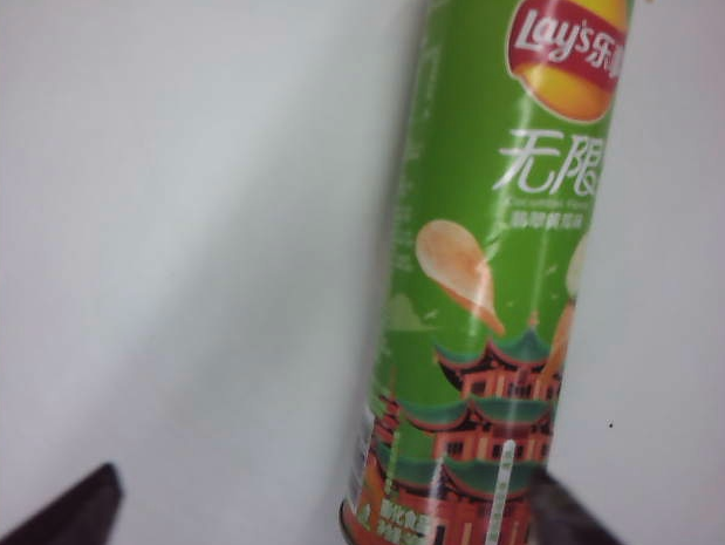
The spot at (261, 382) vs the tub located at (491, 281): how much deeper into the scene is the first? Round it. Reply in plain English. Roughly 7 centimeters farther from the camera.
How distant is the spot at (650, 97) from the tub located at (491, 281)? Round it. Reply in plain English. approx 13 centimeters
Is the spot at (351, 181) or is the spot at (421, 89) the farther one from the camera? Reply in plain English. The spot at (351, 181), by depth.
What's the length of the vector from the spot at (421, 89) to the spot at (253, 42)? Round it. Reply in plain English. approx 9 centimeters
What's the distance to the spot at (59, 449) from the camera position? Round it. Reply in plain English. 22 centimeters.
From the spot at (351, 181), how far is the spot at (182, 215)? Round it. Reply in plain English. About 7 centimeters, straight-line.
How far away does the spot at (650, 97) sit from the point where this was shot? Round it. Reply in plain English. The camera is 21 centimeters from the spot at (650, 97).
